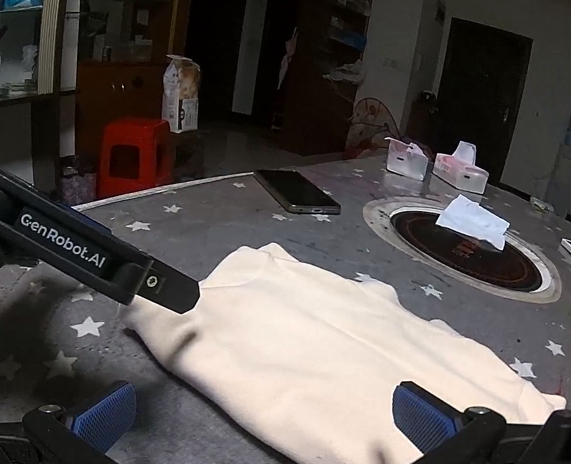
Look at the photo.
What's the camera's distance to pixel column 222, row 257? The range from the camera to pixel column 222, row 257 is 14.4 inches.
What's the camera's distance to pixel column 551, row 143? The range from the camera to pixel column 551, row 143 is 153.3 inches.
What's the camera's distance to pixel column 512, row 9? The range from the camera to pixel column 512, row 9 is 147.9 inches.
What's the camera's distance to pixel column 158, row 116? The range from the camera to pixel column 158, row 116 is 91.4 inches.
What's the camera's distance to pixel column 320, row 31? The range from the camera to pixel column 320, row 31 is 142.9 inches.
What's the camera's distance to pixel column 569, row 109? The range from the camera to pixel column 569, row 109 is 144.6 inches.
